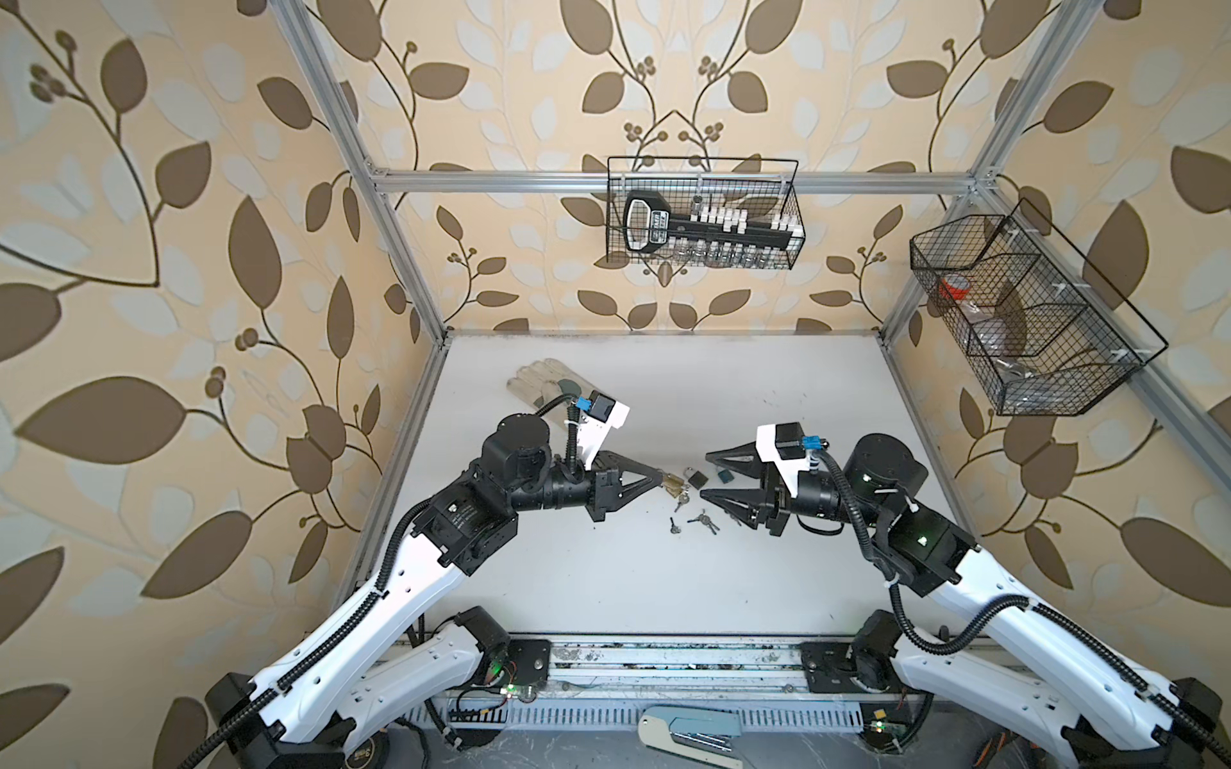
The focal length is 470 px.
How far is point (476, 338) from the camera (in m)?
1.231
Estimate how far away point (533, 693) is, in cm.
71.8
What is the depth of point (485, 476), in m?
0.513
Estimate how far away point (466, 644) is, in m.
0.628
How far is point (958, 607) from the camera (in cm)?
47.9
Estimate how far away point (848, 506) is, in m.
0.407
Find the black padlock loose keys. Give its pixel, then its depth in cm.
(704, 518), 90.7 cm
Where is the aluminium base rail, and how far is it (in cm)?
(582, 668), 76.3 cm
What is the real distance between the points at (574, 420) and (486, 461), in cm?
11.3
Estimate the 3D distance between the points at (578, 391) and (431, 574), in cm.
67.1
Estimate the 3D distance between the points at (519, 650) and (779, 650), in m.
0.425
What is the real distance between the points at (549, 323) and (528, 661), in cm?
78.0
